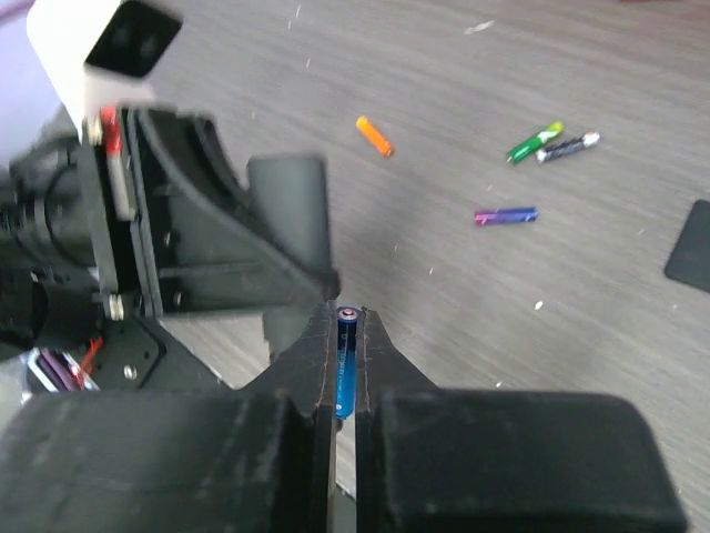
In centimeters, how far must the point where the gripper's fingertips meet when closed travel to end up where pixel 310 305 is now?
6.3

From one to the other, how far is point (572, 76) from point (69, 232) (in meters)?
0.355

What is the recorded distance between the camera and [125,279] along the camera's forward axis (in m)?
0.206

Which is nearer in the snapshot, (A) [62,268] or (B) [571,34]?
(A) [62,268]

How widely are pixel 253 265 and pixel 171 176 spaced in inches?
2.15

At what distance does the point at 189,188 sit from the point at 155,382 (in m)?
0.264

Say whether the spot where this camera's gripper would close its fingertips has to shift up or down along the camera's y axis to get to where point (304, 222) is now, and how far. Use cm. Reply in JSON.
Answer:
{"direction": "up", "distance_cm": 3.9}

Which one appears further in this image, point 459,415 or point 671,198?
point 671,198

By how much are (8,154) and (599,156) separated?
2.221 ft

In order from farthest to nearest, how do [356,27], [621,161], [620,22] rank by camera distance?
[356,27] > [620,22] > [621,161]

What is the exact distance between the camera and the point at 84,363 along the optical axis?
413 mm

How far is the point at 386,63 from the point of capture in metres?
0.388

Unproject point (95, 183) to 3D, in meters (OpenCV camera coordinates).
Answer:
(-0.117, -0.037, 0.193)

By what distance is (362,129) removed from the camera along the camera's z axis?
1.221ft

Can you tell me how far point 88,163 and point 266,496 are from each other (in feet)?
0.650

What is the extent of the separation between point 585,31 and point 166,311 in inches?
14.22

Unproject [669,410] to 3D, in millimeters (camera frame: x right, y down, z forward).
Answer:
(193, 89, 265)

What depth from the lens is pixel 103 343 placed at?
415 mm

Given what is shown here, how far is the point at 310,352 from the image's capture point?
0.102m

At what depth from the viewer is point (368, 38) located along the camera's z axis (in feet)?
1.313

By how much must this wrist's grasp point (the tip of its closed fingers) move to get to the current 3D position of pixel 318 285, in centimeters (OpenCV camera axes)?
(-1.5, -0.9, 5.8)

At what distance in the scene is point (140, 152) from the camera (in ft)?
0.636

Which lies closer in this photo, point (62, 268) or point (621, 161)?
point (62, 268)

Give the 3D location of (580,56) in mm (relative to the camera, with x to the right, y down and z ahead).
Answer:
(173, -162, 332)

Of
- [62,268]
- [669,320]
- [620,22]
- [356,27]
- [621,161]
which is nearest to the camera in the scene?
[62,268]

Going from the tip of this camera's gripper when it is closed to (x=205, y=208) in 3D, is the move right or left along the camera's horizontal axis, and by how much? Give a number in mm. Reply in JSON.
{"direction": "left", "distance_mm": 67}

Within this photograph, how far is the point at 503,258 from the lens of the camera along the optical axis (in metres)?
0.319
